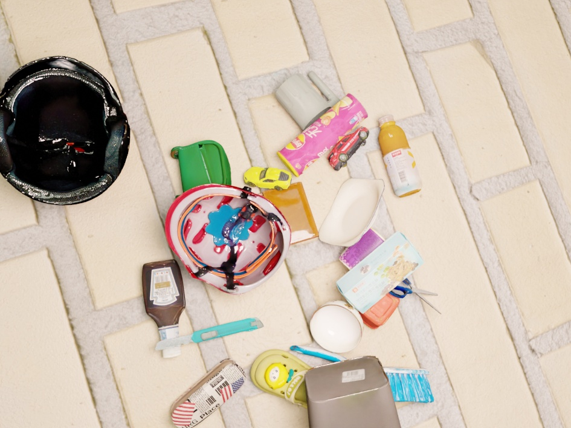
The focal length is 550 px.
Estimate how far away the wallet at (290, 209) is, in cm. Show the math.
Endpoints: (282, 190), (300, 242)
Real size ≈ 12.2 cm
Apparent size = √((300 − 282)² + (242 − 190)²) = 55 px
Distance = focal length × real size / apparent size = 550 × 12.2 / 55 = 122.0 cm
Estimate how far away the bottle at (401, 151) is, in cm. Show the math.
Endpoints: (385, 115), (410, 195)
Real size ≈ 19.2 cm
Apparent size = √((410 − 385)² + (195 − 115)²) = 84 px
Distance = focal length × real size / apparent size = 550 × 19.2 / 84 = 125.7 cm
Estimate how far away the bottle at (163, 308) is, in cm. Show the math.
Endpoints: (158, 261), (172, 357)
Real size ≈ 19.8 cm
Apparent size = √((172 − 158)² + (357 − 261)²) = 97 px
Distance = focal length × real size / apparent size = 550 × 19.8 / 97 = 112.3 cm
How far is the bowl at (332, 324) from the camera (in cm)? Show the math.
Endpoints: (309, 325), (362, 325)
Real size ≈ 11.3 cm
Apparent size = 362 − 309 = 53 px
Distance = focal length × real size / apparent size = 550 × 11.3 / 53 = 117.3 cm
